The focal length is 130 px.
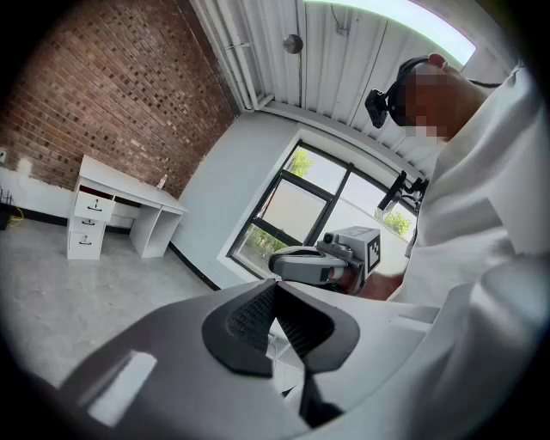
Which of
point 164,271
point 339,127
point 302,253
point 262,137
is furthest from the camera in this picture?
point 262,137

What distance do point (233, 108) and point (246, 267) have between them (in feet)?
8.43

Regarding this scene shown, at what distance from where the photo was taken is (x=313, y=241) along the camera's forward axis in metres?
1.75

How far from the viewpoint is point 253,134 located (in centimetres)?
183.0

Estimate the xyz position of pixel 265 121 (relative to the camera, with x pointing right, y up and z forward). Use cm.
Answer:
(-18.3, 157.9, 184.4)

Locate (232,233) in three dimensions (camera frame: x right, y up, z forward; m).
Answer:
(-0.592, -0.210, 1.699)

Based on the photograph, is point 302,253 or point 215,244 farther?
point 215,244

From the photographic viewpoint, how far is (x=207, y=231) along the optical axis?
1.73 m

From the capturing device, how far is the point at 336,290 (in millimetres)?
214

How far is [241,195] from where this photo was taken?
172.3 centimetres

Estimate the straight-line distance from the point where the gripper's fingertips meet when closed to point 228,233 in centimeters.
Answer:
171.6

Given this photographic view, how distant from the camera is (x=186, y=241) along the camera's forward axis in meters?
1.75

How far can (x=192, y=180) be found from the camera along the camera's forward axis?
1.87 metres

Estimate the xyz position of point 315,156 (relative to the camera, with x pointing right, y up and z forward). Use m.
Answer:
(0.634, 0.980, 1.929)

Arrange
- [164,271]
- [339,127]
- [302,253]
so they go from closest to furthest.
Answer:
[302,253] → [164,271] → [339,127]

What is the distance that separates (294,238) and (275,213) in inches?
18.03

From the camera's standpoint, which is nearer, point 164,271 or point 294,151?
point 164,271

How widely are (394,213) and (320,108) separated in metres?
1.95

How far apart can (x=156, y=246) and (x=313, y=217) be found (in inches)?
86.29

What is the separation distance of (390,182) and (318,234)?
1.37 m

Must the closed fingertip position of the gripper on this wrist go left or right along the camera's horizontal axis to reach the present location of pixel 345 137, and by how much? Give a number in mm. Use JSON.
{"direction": "right", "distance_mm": 944}

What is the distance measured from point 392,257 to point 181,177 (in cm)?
349.7

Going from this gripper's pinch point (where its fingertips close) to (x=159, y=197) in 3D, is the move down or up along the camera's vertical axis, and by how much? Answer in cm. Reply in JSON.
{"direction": "up", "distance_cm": 28.9}

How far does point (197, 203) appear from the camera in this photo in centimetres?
180.0

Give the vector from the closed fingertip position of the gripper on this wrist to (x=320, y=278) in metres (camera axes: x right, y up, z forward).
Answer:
(0.060, -0.041, 0.074)

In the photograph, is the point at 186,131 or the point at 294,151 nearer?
the point at 186,131

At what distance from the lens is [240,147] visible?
182.6 cm
